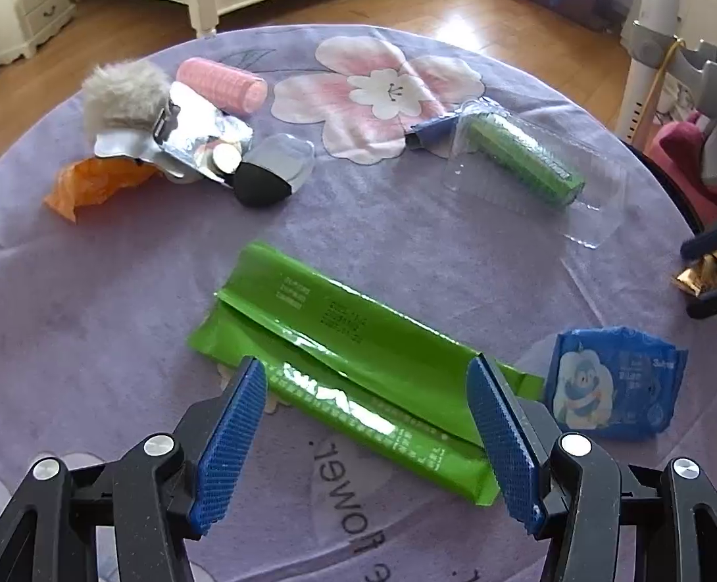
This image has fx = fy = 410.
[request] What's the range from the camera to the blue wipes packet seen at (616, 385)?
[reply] 15.3 cm.
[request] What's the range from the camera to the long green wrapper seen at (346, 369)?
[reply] 16.3 cm.
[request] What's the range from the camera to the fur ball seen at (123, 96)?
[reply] 17.5 cm.
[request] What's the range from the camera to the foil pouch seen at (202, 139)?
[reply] 20.7 cm.
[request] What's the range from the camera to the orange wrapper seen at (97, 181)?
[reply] 18.4 cm.
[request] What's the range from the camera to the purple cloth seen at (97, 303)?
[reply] 17.3 cm.
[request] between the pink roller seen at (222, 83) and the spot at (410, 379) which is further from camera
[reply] The pink roller seen at (222, 83).
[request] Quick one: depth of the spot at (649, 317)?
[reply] 18.8 cm.
